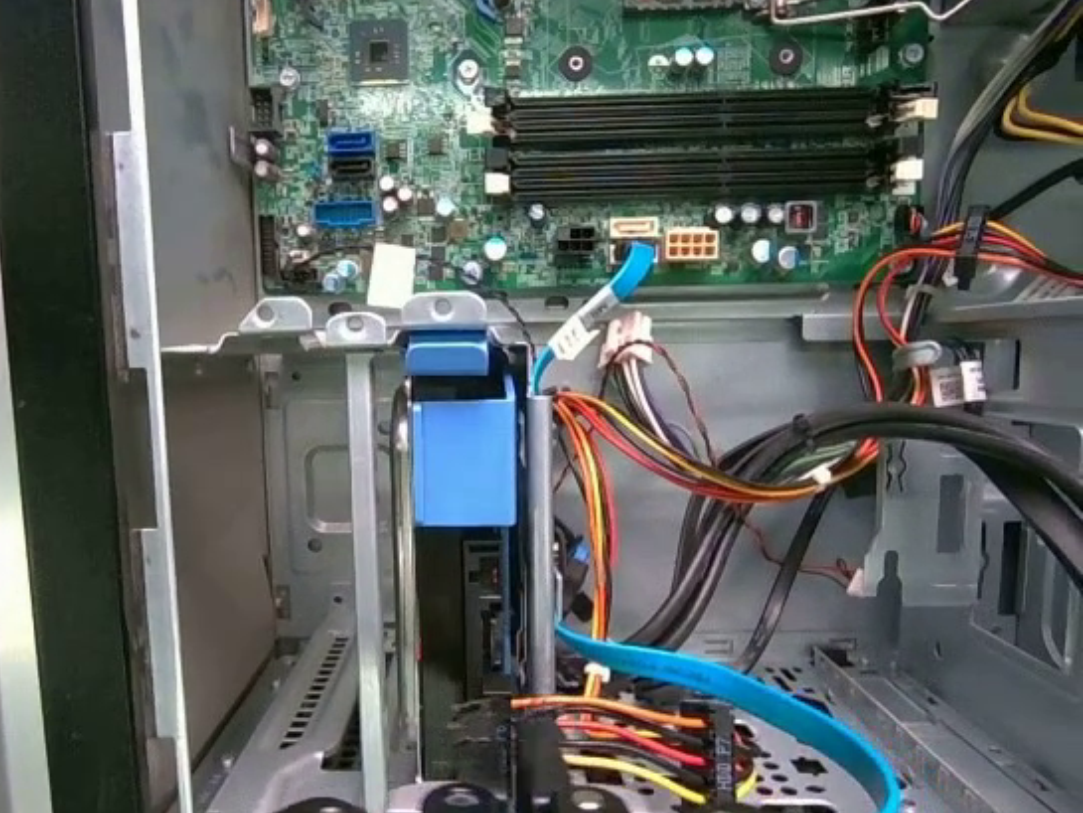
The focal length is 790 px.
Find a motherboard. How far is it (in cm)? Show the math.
Position in the image: (511, 120)
Endpoints: (249, 128), (919, 128)
Span in pixels = 919 - 249 = 670 px
Actual span ≈ 23.7 cm
Depth = focal length × actual span / span in pixels = 790 × 23.7 / 670 = 27.9 cm
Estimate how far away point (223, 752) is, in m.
0.226
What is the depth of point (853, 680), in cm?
30.3
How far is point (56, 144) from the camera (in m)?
0.144
